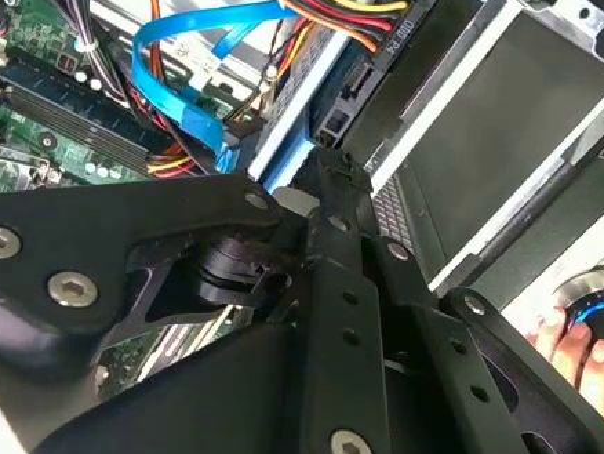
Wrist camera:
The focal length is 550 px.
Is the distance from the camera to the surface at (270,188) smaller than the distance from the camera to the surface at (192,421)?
No.

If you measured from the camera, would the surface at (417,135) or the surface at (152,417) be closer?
The surface at (152,417).

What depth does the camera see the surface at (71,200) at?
3 inches.

